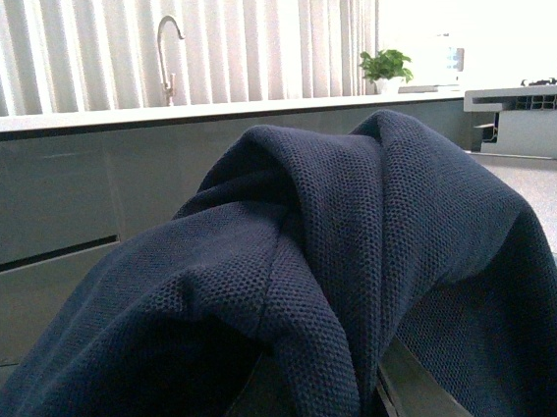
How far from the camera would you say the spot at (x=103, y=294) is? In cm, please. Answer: 8.4cm from the camera.
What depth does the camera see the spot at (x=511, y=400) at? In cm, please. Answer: The camera is 10.5cm from the spot at (x=511, y=400).
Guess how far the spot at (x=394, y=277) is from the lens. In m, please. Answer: Around 0.070m.
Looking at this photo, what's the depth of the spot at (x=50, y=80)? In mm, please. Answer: Estimated at 1484mm.
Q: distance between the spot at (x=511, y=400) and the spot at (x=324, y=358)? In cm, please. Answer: I get 7.7cm.
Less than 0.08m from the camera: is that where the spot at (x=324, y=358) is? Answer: yep
